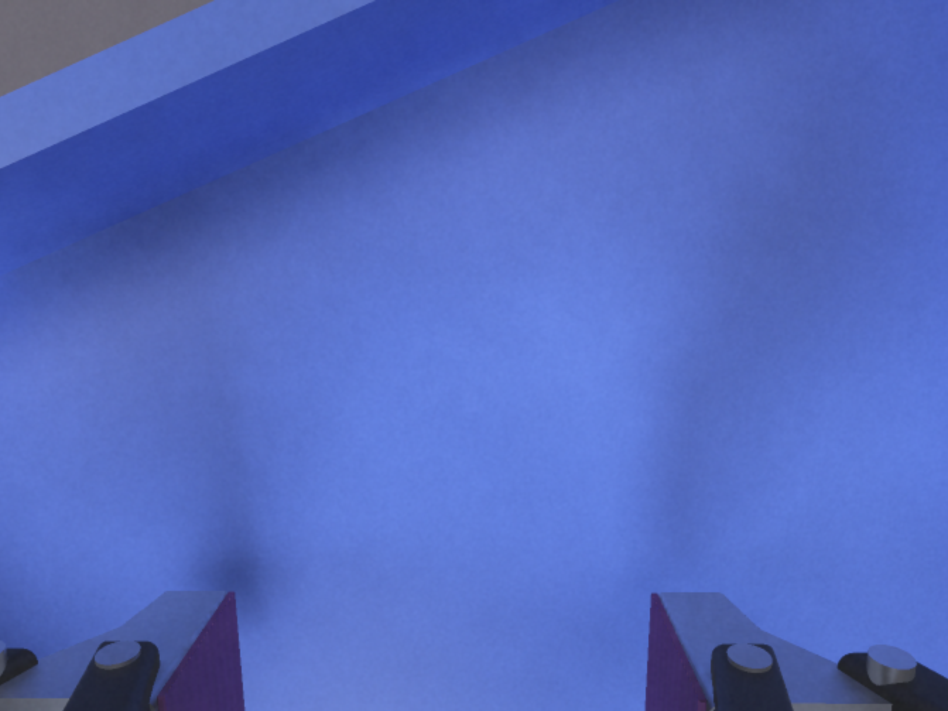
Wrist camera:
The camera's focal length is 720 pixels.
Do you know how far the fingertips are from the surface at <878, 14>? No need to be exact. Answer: Approximately 11 centimeters
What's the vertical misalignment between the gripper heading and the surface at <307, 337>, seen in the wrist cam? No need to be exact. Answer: Up by 4 centimeters
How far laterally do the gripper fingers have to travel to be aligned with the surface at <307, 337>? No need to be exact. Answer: Left by 2 centimeters
